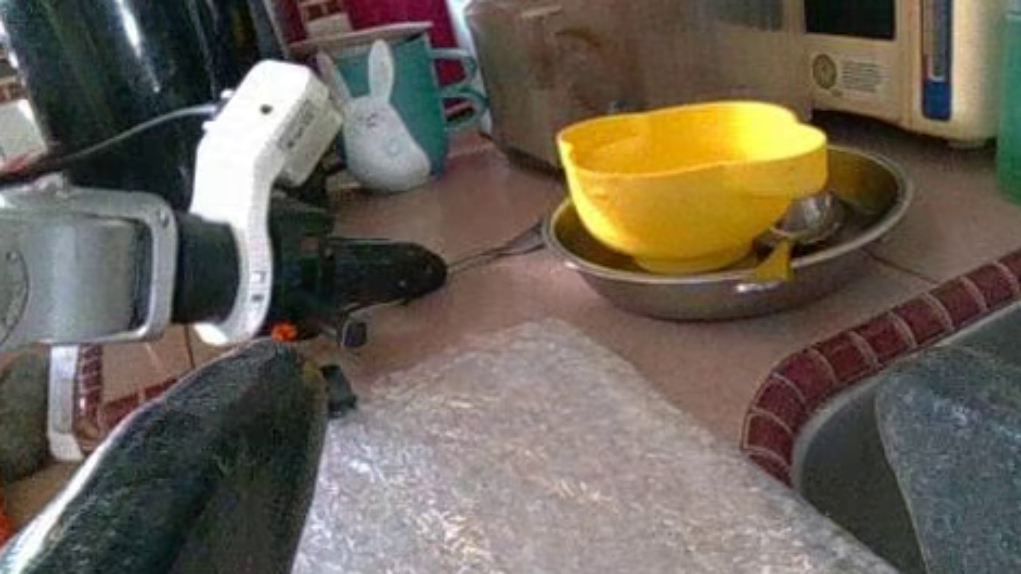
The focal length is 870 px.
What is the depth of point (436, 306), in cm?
43.3
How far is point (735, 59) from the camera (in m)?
0.505
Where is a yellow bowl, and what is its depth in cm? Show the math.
Location: (675, 189)
Endpoints: (575, 205), (824, 170)
Size in the image = √((824 − 575)² + (205 − 170)²) = 251 px
Actual size ≈ 11.1 cm
Distance = focal length × actual size ÷ size in the image = 870 × 11.1 ÷ 251 = 38.5 cm
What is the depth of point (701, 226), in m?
0.377
